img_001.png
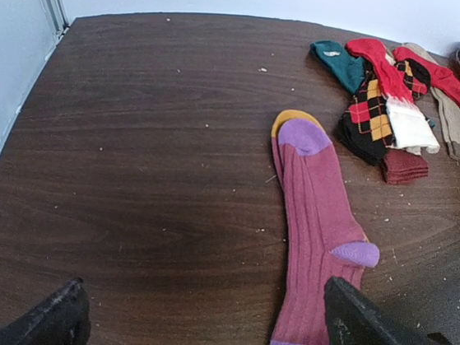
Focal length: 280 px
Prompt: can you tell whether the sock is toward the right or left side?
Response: right

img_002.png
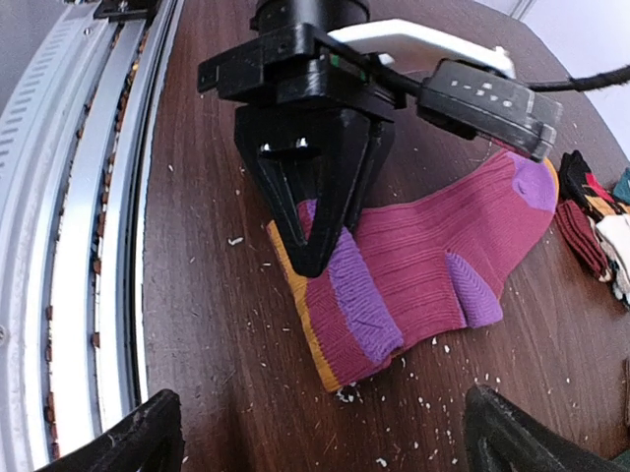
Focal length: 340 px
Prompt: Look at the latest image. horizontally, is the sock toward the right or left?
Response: right

